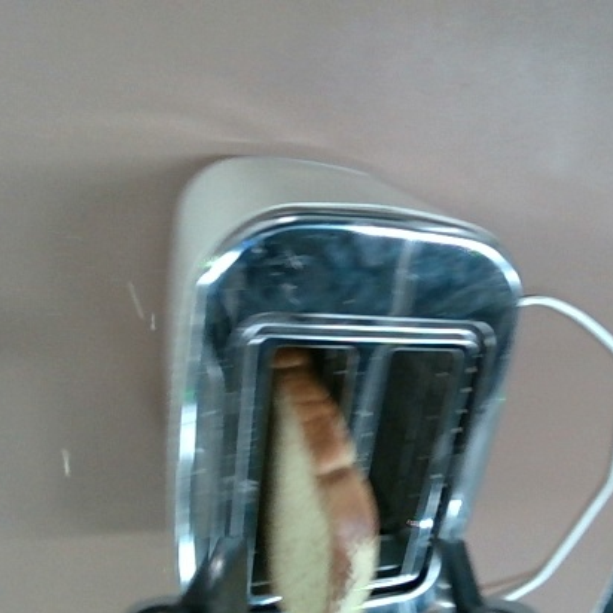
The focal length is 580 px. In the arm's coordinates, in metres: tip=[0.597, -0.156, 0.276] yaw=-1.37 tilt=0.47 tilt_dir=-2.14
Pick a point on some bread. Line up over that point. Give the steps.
Bread: at (314, 522)
Going straight down, the gripper lands at: (284, 421)
Gap right in the picture: about 0.001 m
Gap up in the picture: about -0.023 m
Picture right, in the arm's axes = (cos(yaw), sin(yaw)) = (cos(-1.37), sin(-1.37)) = (0.199, -0.980)
Picture up, in the arm's axes = (-sin(yaw), cos(yaw)) = (0.980, 0.199)
Move = gap right * picture right + gap up * picture up = 0.001 * (0.199, -0.980) + (-0.023) * (0.980, 0.199) = (-0.022, -0.006) m
Goal = tip + move = (0.597, -0.156) + (-0.022, -0.006) = (0.575, -0.162) m
Distance to move = sqrt((-0.022)^2 + (-0.006)^2) = 0.023 m
Lined up already (within 0.02 m)? 0.023 >= 0.02, so no
